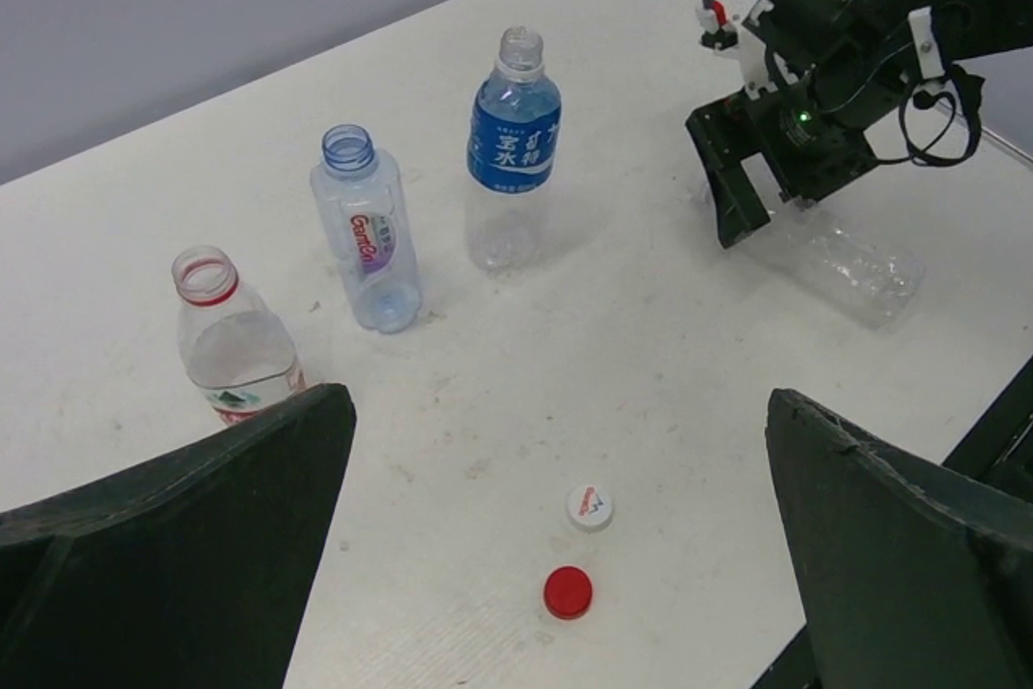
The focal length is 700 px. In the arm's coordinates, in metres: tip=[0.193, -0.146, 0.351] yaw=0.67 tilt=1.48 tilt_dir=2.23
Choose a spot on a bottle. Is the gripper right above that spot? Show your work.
Bottle: pixel (516, 114)
Where the gripper would land: (516, 655)
Gap right in the image ≈ -0.023 m
Gap up in the image ≈ 0.303 m
Image right, in the arm's axes = (cos(yaw), sin(yaw)) = (cos(0.67), sin(0.67)) = (0.784, 0.621)
Image up, in the arm's axes = (-sin(yaw), cos(yaw)) = (-0.621, 0.784)
Move = gap right × image right + gap up × image up = -0.023 × (0.784, 0.621) + 0.303 × (-0.621, 0.784) = (-0.206, 0.223) m
New position = tip + move = (0.193, -0.146) + (-0.206, 0.223) = (-0.013, 0.077) m
Length of the move = √((-0.206)² + 0.223²) = 0.304 m
Lined up (within 0.02 m)? 0.304 ≥ 0.02, so no
